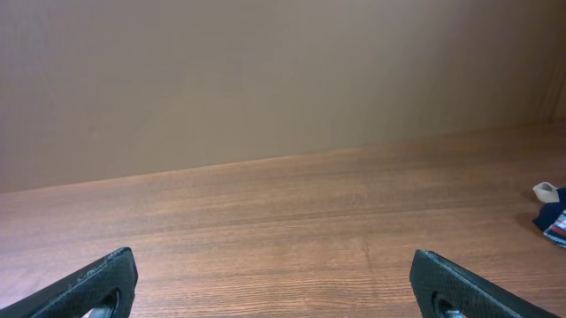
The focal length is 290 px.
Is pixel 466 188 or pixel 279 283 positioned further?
pixel 466 188

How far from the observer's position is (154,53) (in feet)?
1.798

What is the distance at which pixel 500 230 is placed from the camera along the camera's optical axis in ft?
1.143

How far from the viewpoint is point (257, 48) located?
0.540 m

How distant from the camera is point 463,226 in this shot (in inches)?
14.32

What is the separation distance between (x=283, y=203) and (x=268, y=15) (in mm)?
336

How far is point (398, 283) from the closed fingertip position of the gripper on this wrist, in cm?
26.3

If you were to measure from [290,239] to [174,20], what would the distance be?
43.8 cm

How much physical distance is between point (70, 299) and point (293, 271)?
0.300 meters

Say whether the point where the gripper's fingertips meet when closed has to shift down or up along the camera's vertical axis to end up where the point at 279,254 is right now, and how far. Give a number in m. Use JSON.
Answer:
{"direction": "down", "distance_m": 0.090}

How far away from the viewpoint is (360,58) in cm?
54.6

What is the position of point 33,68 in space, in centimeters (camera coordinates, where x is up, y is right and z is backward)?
(17.9, -49.2, -56.6)

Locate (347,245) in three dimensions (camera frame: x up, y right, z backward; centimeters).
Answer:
(-11.1, 8.5, -36.5)

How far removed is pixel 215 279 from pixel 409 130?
0.488m

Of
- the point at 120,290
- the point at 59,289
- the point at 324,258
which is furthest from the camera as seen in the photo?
the point at 324,258

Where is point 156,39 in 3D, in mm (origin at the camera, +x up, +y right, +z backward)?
(224, -234, -537)

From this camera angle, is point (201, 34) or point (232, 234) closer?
point (232, 234)

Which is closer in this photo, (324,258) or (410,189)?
(324,258)

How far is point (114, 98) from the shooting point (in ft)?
1.932

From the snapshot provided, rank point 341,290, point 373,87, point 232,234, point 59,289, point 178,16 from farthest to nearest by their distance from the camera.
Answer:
1. point 373,87
2. point 178,16
3. point 232,234
4. point 341,290
5. point 59,289

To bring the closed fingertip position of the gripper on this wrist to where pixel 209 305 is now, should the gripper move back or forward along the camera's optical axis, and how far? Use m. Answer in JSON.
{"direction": "forward", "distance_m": 0.219}

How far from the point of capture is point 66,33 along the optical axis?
53.5 centimetres

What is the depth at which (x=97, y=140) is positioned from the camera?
63.2 centimetres

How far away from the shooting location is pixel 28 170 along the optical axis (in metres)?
0.671

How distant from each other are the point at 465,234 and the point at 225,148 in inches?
18.29

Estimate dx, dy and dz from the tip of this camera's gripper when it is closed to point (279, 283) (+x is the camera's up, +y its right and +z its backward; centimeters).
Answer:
(-10.8, -0.1, -23.3)

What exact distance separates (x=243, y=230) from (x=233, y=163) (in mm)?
249
